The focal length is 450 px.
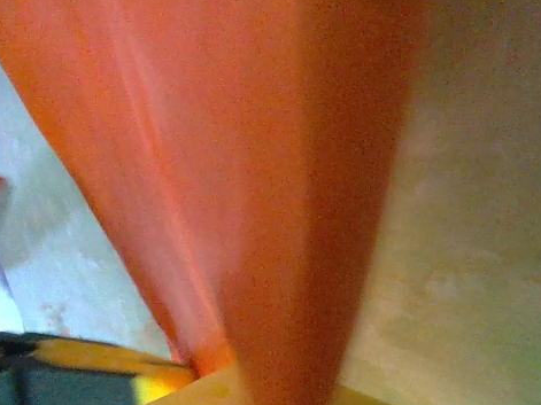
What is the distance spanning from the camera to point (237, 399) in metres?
0.075

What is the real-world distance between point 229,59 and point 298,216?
42mm

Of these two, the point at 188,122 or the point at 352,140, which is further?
the point at 188,122

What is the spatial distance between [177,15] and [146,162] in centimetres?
5.5

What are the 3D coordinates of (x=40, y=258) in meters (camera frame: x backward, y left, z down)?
(-0.369, 0.194, 0.048)

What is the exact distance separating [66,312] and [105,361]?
0.755 feet

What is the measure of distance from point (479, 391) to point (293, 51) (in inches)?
3.10

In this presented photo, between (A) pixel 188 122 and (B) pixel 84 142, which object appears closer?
(A) pixel 188 122

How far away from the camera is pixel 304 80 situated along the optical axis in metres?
0.095

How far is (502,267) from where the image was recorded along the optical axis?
0.078 meters

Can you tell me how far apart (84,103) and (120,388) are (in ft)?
0.383

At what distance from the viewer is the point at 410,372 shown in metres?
0.100

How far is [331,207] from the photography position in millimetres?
101

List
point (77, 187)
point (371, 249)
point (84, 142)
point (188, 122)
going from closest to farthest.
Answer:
point (371, 249), point (188, 122), point (84, 142), point (77, 187)

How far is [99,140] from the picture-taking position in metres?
0.188

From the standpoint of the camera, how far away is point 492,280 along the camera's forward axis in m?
0.080

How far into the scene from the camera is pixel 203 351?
0.540 feet

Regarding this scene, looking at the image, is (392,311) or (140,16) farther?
(140,16)

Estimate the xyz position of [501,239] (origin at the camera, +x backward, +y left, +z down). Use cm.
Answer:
(-7.7, -3.9, 0.6)

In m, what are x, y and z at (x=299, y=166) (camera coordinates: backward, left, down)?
(-0.103, -0.006, -0.008)

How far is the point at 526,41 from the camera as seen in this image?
0.066 metres

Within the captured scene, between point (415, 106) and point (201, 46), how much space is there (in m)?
0.062

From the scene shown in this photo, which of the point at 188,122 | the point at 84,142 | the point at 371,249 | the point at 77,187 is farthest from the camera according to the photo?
the point at 77,187
